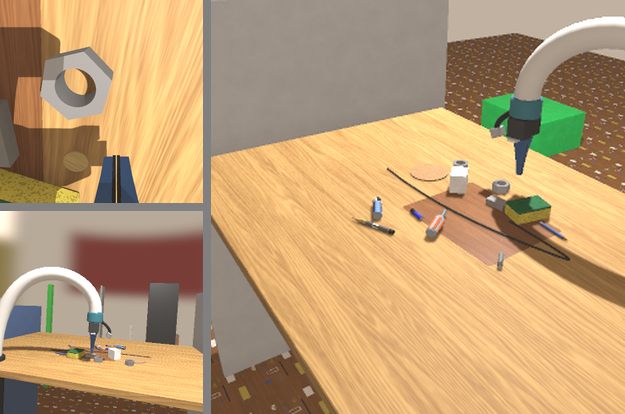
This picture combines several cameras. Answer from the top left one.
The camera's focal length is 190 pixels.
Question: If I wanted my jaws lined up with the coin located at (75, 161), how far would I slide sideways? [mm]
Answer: 34mm to the left

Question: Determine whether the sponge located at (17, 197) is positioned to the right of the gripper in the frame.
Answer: no

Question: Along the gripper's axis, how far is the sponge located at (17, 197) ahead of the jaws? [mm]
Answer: about 29mm

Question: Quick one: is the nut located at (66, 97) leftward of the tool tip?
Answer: yes

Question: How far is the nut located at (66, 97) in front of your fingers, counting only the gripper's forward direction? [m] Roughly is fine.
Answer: about 0.04m

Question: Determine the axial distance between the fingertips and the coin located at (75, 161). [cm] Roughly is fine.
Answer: about 5cm

